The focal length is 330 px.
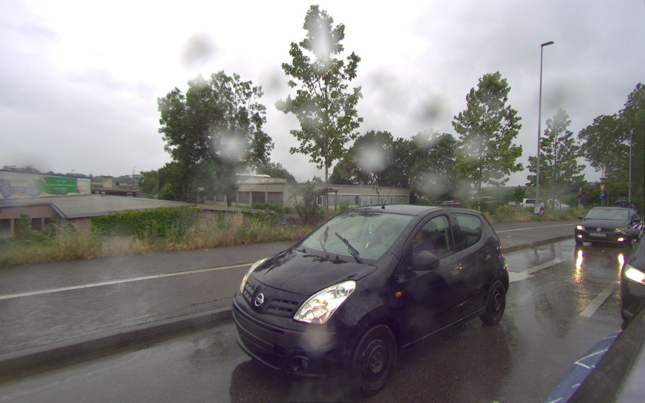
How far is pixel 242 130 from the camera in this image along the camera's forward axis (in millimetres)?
35191

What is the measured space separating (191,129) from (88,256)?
85.5ft

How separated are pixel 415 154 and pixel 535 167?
39.3 m

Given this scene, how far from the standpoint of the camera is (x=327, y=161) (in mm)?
12605

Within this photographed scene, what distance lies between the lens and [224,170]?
32.7m

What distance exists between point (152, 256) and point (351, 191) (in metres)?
49.5

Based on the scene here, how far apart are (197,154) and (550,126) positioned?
1225 inches

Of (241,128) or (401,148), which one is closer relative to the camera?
(241,128)

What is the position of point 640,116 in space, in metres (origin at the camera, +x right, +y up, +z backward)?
(41.49, 10.11, -42.95)

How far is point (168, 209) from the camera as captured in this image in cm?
1859

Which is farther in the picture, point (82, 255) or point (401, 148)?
point (401, 148)

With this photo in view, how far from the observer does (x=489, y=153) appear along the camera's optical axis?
1987 cm

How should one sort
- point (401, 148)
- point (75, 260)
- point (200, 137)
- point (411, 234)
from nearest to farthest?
point (411, 234)
point (75, 260)
point (200, 137)
point (401, 148)

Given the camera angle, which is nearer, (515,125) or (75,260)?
(75,260)

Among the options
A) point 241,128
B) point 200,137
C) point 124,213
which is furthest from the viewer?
point 241,128

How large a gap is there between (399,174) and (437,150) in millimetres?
10376

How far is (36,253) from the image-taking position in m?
6.24

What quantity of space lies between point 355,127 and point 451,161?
57.5 metres

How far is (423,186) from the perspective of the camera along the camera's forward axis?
205ft

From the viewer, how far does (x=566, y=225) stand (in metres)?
19.3

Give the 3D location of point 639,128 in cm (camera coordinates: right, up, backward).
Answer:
(4584, 958, -4764)

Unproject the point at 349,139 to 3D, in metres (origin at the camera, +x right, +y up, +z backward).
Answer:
(1.18, 2.14, -12.72)

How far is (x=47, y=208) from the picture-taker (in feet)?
99.5
